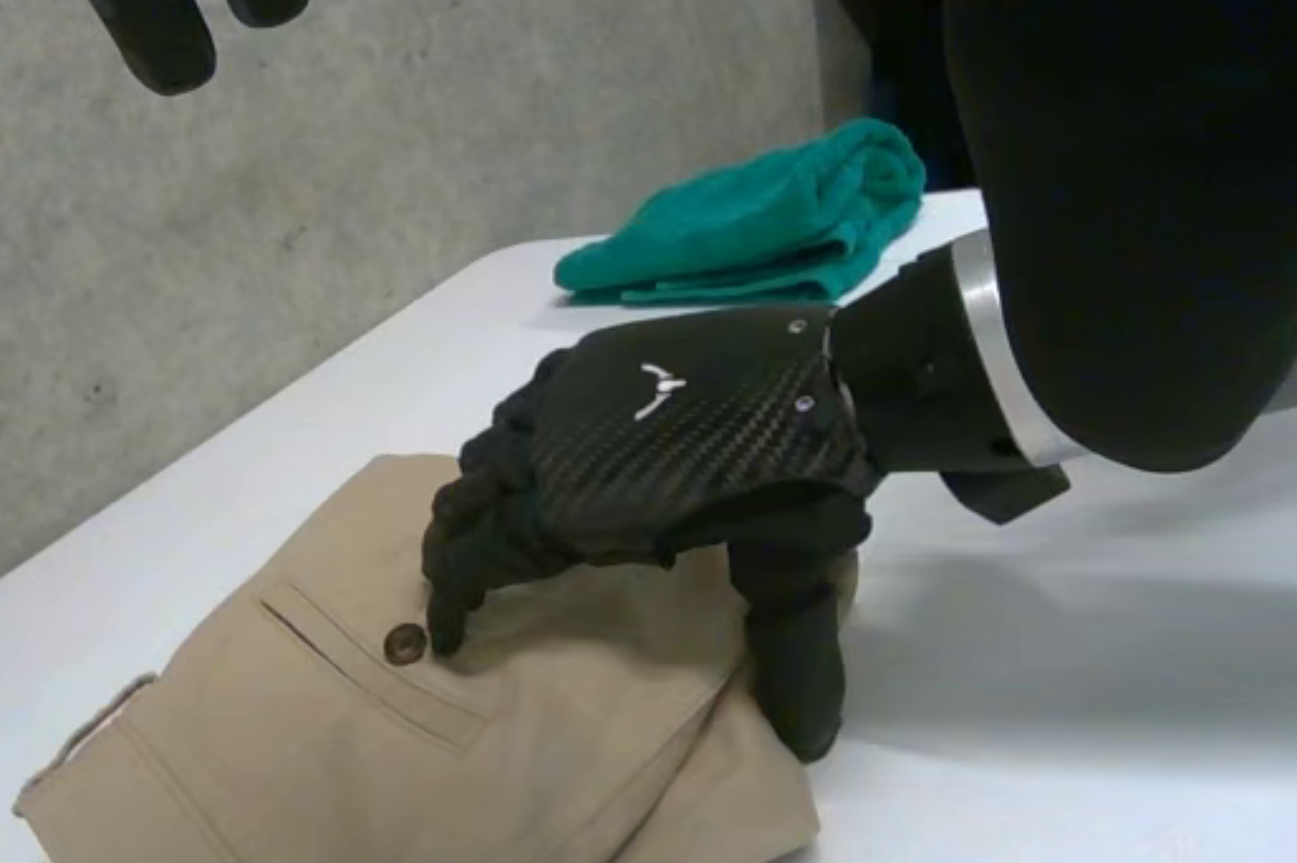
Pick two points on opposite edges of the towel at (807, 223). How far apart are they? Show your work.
Actual size: about 25.3 cm
Edge pixels: (597, 297), (925, 182)
Apparent size = sqrt((925 - 597)^2 + (297 - 182)^2) = 348 px
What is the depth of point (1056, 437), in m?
0.24
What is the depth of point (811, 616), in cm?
27.8
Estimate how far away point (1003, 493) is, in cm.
28.2
